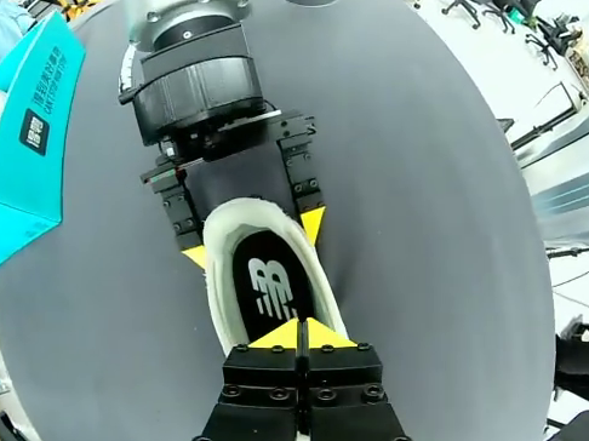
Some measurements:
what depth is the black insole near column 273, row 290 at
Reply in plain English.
I'd estimate 19.4 centimeters.
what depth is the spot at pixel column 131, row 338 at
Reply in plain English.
I'd estimate 21.1 centimeters.
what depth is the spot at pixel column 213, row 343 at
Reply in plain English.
I'd estimate 21.8 centimeters.
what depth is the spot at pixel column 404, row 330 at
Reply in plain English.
I'd estimate 22.9 centimeters.
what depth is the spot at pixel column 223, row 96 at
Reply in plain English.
I'd estimate 9.6 centimeters.
